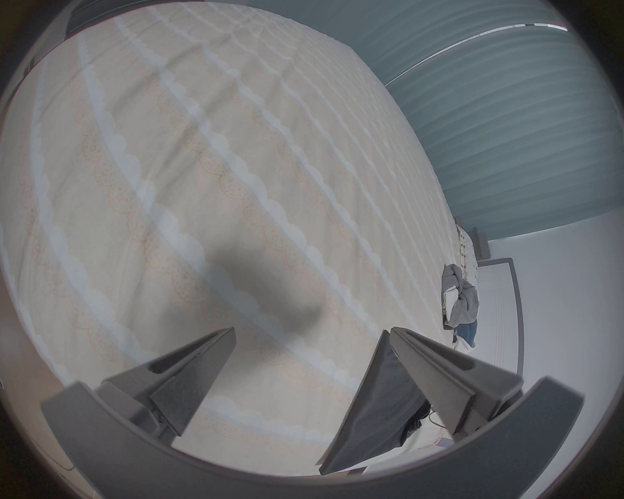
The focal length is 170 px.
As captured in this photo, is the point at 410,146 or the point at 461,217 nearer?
the point at 410,146

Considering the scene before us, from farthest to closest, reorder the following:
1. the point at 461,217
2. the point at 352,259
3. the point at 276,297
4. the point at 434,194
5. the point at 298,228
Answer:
the point at 461,217, the point at 434,194, the point at 352,259, the point at 298,228, the point at 276,297

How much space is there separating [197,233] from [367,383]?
25.3cm

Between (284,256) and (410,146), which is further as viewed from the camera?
(410,146)

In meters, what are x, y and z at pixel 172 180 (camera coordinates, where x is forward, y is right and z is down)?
(0.098, -0.103, -0.052)

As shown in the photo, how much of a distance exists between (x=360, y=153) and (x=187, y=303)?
12.56 inches

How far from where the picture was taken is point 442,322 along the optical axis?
18.27 inches

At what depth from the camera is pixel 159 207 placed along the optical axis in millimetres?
91

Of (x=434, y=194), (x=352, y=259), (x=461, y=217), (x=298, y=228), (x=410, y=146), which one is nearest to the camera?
(x=298, y=228)

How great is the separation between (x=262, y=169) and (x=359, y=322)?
0.670 feet

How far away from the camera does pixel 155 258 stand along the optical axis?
0.086 metres

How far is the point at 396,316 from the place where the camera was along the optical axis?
0.835ft

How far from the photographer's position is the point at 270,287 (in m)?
0.135

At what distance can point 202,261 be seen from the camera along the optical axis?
106 mm

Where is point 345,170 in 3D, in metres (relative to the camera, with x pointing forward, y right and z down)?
(0.229, 0.050, -0.116)

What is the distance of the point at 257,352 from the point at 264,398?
44 mm

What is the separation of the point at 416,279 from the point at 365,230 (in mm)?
205

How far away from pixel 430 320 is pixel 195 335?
50.6 centimetres

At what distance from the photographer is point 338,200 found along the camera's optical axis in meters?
0.208

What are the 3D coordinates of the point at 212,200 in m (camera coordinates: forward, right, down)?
(0.117, -0.076, -0.038)

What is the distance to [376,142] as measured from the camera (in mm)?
329

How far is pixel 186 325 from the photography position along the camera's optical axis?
0.298 feet

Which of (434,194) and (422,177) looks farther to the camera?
(434,194)
